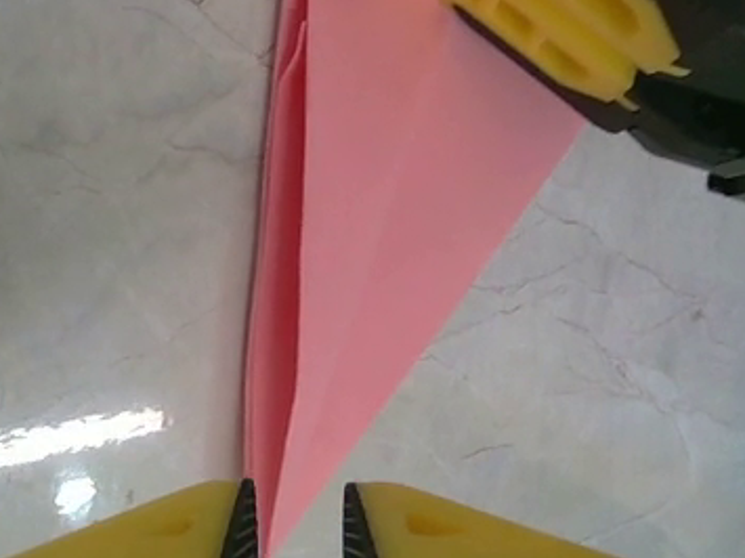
Does the TCP fall short of the paper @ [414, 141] after 4 centimetres along its heading? Yes or no?
yes
what's the side-to-side gap from the fingers to the paper
2.4 centimetres right
